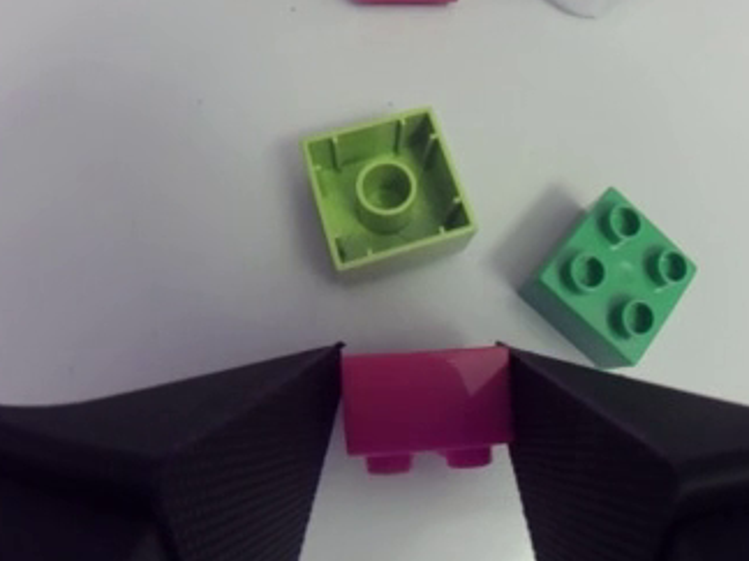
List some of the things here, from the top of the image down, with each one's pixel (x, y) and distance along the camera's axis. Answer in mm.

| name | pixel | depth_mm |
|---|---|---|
| green toy block | [389, 192] | 123 |
| green toy block | [616, 280] | 117 |

